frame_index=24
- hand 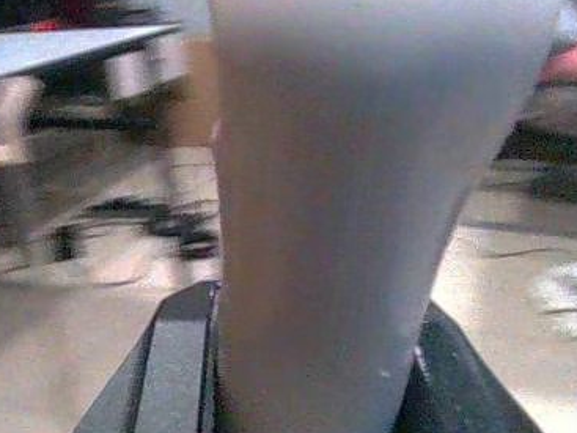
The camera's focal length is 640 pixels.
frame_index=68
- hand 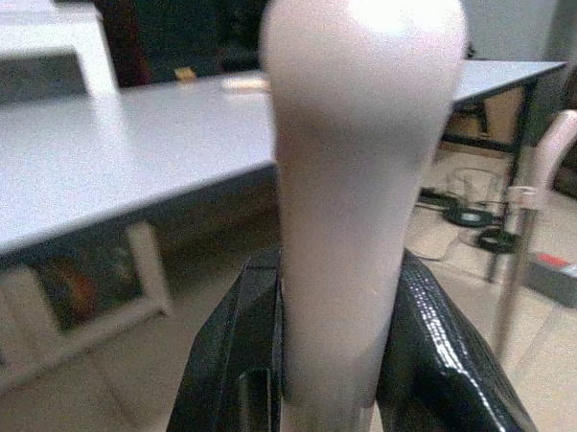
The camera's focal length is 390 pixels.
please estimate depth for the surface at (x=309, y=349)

About 2.6 inches.

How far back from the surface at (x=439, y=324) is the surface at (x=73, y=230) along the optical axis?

8.5 inches behind.

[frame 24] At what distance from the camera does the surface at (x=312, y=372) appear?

2.4 inches, roughly.

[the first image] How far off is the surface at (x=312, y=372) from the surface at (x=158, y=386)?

They're about 0.7 inches apart.

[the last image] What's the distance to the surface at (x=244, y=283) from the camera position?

That's 3.0 inches.

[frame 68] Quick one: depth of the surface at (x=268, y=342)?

That's 2.4 inches.

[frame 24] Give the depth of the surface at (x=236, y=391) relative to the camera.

It's about 2.6 inches away.

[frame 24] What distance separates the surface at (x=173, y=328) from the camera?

Approximately 2.9 inches.

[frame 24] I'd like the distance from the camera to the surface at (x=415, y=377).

That's 2.8 inches.

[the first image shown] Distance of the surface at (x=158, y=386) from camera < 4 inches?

yep

